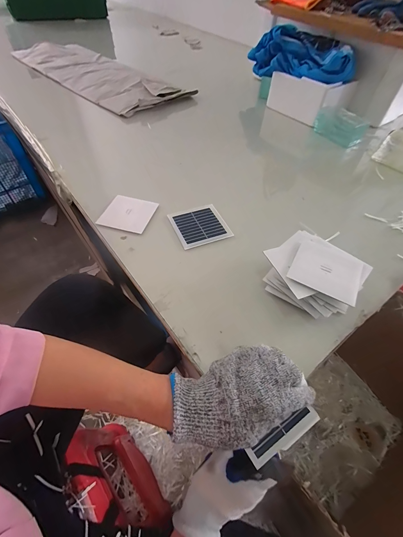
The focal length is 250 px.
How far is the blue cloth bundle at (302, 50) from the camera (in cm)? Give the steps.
Opposite edges: (248, 52), (356, 62)
Actual size ≈ 32.2 cm
Size in pixels = sqrt((356 - 248)^2 + (62 - 52)^2) = 108 px
Distance from the camera = focal length * actual size / size in pixels = 250 * 32.2 / 108 = 74.5 cm
